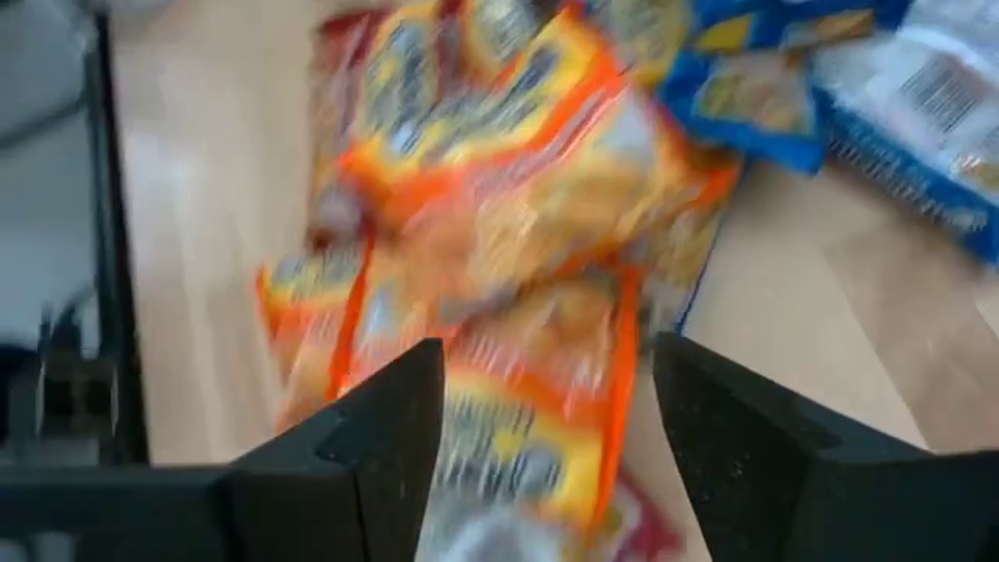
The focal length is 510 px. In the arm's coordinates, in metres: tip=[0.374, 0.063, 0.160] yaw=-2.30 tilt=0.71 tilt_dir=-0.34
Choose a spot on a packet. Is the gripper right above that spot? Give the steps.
Packet: pixel (539, 384)
Spot straight below the gripper: (607, 400)
Gap right in the picture: about -0.027 m
Gap up in the picture: about 0.006 m
Picture right, in the arm's axes = (cos(yaw), sin(yaw)) = (cos(-2.30), sin(-2.30)) = (-0.666, -0.746)
Picture up, in the arm's axes = (-sin(yaw), cos(yaw)) = (0.746, -0.666)
Move = gap right * picture right + gap up * picture up = -0.027 * (-0.666, -0.746) + 0.006 * (0.746, -0.666) = (0.022, 0.016) m
New position = tip + move = (0.374, 0.063) + (0.022, 0.016) = (0.396, 0.079) m
Length of the move = sqrt(0.022^2 + 0.016^2) = 0.027 m
Lined up (within 0.02 m)? 0.027 >= 0.02, so no
